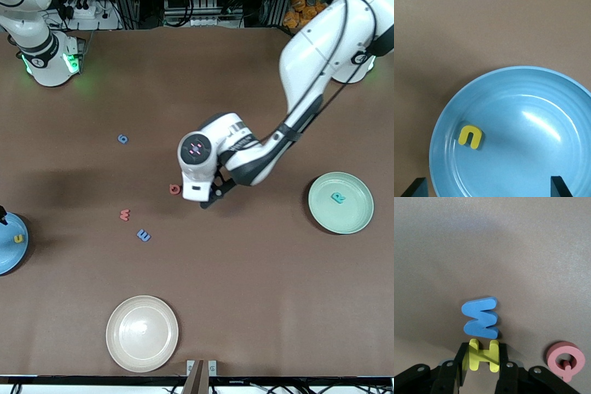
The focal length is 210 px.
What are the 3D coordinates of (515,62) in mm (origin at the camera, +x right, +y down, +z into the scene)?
(26, -41, 233)

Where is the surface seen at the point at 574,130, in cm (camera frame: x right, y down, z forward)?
(9.2, 3.6, 22.6)

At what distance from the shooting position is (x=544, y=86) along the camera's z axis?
0.22 meters

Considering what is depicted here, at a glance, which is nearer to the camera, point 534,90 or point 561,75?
point 561,75

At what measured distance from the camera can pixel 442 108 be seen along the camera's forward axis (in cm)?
23.9

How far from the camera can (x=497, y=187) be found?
0.23 m

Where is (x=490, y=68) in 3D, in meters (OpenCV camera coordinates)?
(-0.002, -0.034, 0.235)

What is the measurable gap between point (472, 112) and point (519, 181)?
0.09 m

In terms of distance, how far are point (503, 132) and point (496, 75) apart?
0.07 meters

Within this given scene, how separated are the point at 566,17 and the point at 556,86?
0.258 ft

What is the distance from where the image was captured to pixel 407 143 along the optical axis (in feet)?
0.80

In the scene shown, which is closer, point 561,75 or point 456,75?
point 561,75

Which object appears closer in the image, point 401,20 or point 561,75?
point 561,75

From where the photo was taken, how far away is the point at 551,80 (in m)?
0.22

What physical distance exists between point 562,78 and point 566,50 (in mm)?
42

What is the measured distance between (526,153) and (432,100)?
12.2cm

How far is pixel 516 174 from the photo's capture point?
23.1 centimetres

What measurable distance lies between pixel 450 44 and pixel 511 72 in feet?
0.26

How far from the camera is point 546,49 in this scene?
0.759 ft

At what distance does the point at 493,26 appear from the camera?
0.23 metres

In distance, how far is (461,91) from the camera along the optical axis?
0.697ft
